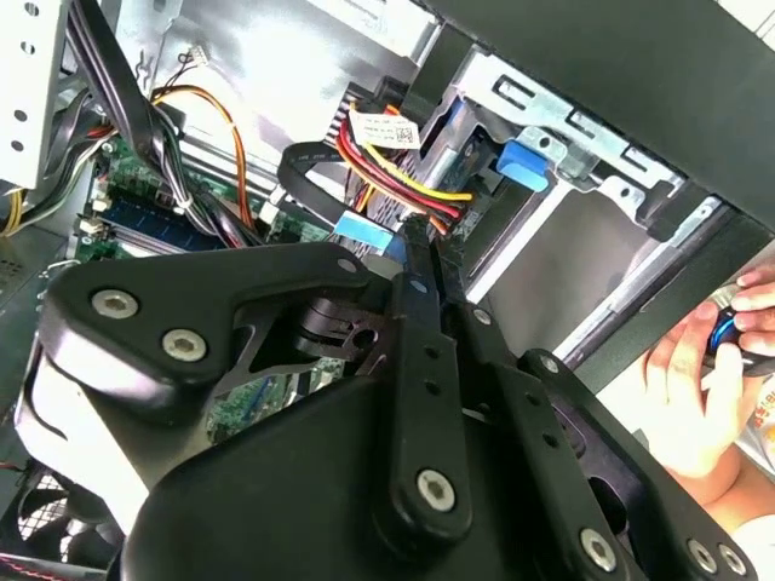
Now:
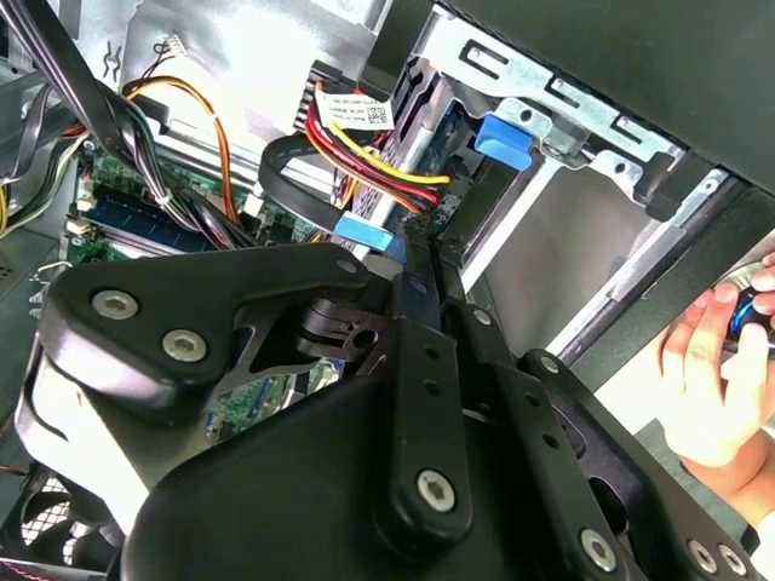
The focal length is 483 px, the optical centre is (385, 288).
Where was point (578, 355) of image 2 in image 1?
[579, 362]
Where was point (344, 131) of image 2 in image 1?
[375, 148]
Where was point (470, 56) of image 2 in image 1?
[501, 89]
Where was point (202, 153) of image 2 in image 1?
[218, 160]
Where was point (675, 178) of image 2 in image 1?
[674, 204]
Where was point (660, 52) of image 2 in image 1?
[668, 94]
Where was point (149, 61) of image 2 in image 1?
[172, 70]
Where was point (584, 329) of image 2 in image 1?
[585, 338]
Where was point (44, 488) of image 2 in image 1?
[39, 485]
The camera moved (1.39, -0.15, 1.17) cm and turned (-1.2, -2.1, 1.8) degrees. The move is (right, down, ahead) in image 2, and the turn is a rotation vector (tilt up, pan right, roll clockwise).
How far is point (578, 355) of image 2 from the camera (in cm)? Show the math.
Same point in image 1: (579, 362)
Lens distortion: small
With the camera's turn undone = (579, 362) rotated by (1.2, 2.1, -1.8) degrees = (601, 346)
Disparity in x = 601 - 578 = 23 px
Pixels from centre = 601 - 385 = 216 px
Depth = (focal length * move right - pixels from centre * move ahead) / disparity = (483 * 1.39 - 216 * 1.17) / 23 = (671.37 - 252.72) / 23 = 418.65 / 23 = 18.2 cm
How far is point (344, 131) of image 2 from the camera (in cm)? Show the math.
Same point in image 1: (375, 148)
Lens distortion: small
With the camera's turn undone = (375, 148) rotated by (1.2, 2.1, -1.8) degrees = (388, 137)
Disparity in x = 388 - 344 = 44 px
Pixels from centre = 388 - 385 = 3 px
Depth = (focal length * move right - pixels from centre * move ahead) / disparity = (483 * 1.39 - 3 * 1.17) / 44 = (671.37 - 3.51) / 44 = 667.86 / 44 = 15.2 cm
